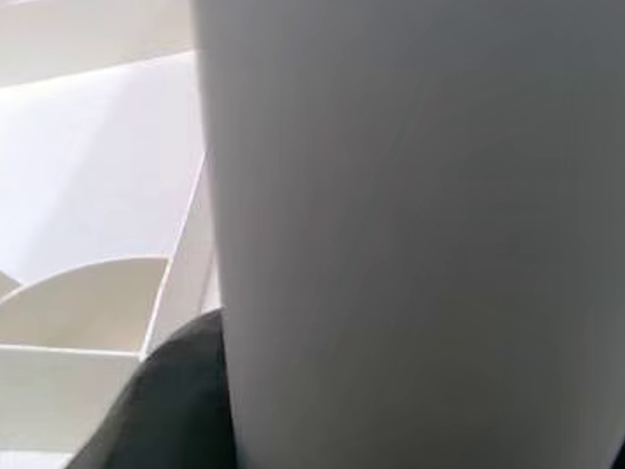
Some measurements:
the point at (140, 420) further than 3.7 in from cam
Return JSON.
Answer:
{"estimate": false}
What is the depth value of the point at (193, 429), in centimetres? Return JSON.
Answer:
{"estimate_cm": 6}
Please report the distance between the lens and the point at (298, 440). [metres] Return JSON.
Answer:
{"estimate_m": 0.06}
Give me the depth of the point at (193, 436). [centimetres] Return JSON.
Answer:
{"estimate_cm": 6}
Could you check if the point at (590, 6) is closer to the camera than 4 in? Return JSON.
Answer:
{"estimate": true}
